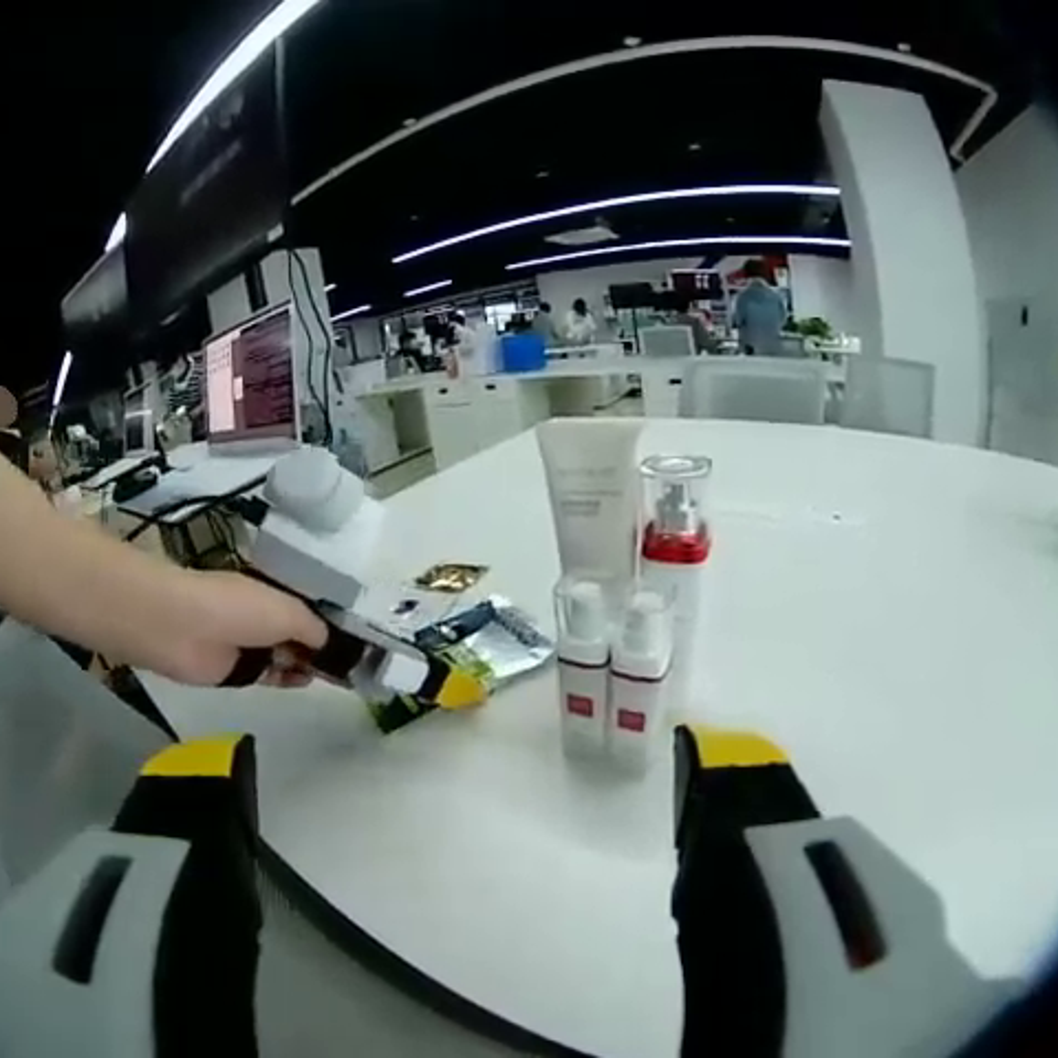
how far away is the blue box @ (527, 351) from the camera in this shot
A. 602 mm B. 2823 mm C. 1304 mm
B

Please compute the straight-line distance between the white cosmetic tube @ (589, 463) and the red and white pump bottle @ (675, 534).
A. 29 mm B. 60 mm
B

